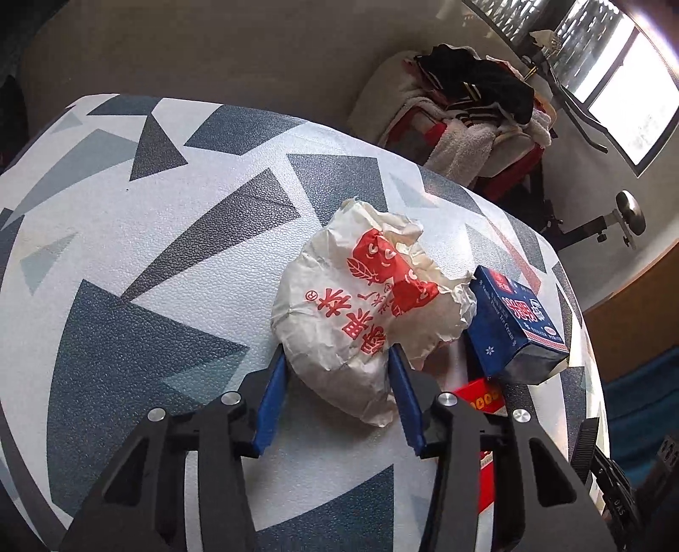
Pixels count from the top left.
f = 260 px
does the camera sit more than 20 inches from the surface at 514,264
Write 1 for yes and 0 for no.
=> 0
does the camera sit more than 2 inches from the surface at 139,415
Write 1 for yes and 0 for no.
=> 1
does the camera sit more than 4 inches from the surface at 460,252
Write 1 for yes and 0 for no.
=> 1
